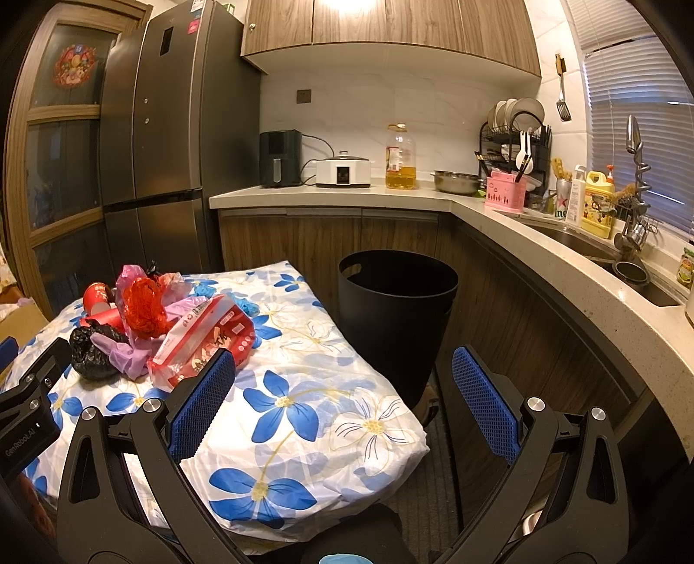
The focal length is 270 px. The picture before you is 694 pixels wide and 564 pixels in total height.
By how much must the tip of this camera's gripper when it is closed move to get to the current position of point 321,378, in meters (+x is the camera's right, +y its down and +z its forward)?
(-0.030, 0.095, 0.191)

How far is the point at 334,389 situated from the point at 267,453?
0.382 ft

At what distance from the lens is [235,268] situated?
3.702 ft

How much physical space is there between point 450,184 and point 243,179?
1078mm

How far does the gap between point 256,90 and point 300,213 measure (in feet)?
3.062

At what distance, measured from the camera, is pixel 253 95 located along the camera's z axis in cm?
119.4

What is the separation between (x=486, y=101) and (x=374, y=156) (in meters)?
0.811

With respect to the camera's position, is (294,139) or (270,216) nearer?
(270,216)

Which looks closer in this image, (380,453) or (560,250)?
(380,453)

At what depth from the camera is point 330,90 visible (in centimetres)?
125.5

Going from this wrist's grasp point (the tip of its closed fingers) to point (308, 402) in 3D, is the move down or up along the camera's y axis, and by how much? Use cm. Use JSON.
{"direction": "down", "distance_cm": 11.2}

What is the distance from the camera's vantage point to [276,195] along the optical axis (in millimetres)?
967

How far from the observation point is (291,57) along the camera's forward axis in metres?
1.002

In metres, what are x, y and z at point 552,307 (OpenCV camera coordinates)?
(0.356, 0.054, 0.343)

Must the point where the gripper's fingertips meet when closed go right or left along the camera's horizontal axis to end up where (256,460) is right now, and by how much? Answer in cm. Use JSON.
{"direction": "left", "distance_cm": 9.1}

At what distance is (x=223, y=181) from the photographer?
1.084 metres

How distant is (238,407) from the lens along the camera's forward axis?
271mm

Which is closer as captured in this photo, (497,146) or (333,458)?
(333,458)

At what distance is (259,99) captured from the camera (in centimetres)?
126.3

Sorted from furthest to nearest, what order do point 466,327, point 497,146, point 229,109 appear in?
point 497,146 > point 229,109 > point 466,327

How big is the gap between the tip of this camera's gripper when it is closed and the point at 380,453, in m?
0.182

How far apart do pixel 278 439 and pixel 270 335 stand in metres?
0.189

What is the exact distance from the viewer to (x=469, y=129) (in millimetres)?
1250

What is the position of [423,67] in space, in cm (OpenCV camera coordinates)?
(45.6, -118.4, 110.0)

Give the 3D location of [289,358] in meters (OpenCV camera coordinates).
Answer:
(-0.076, 0.115, 0.352)

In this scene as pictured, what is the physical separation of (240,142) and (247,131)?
0.109 m

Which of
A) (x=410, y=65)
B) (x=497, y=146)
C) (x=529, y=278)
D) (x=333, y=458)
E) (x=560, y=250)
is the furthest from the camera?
(x=497, y=146)
